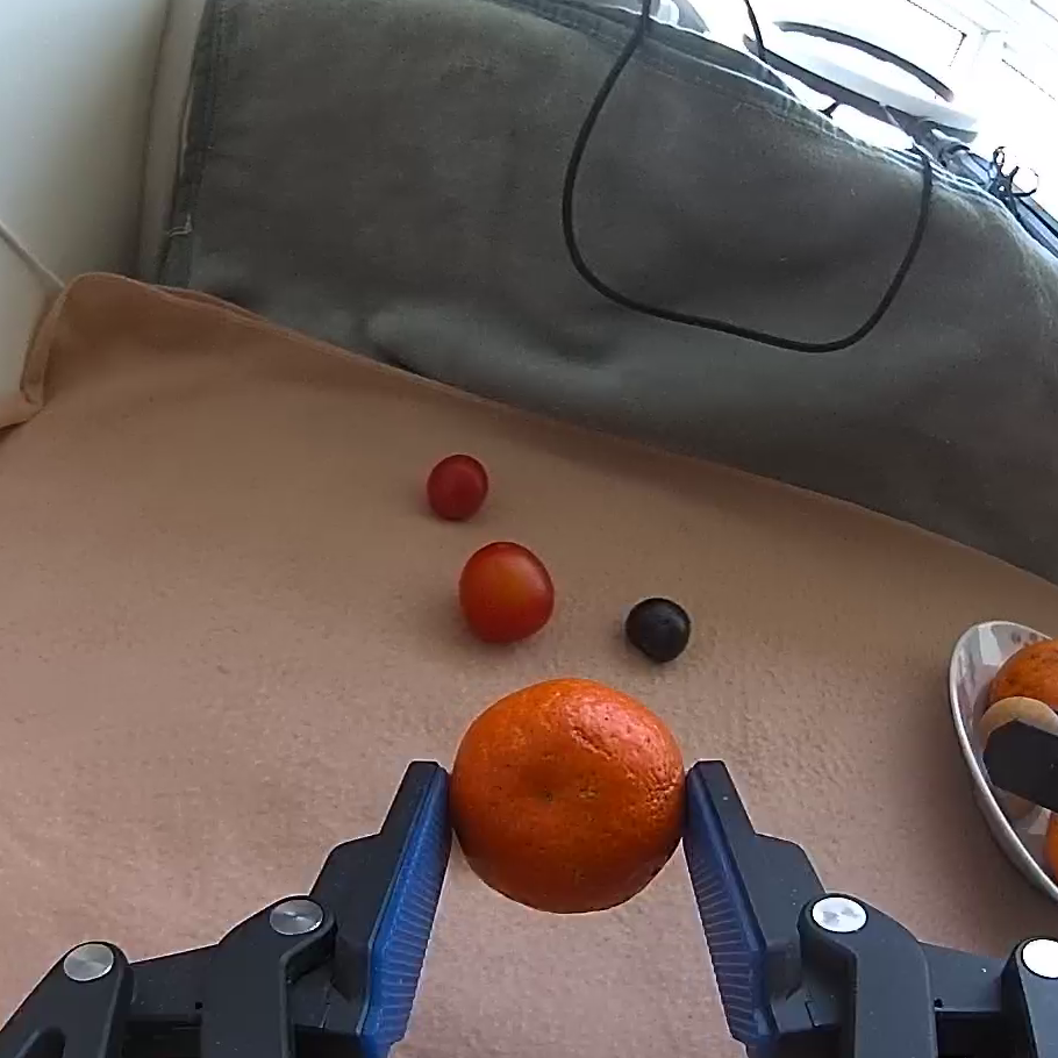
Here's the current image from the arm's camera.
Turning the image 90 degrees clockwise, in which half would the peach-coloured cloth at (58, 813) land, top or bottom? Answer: Top
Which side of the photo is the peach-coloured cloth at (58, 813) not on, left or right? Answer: Right
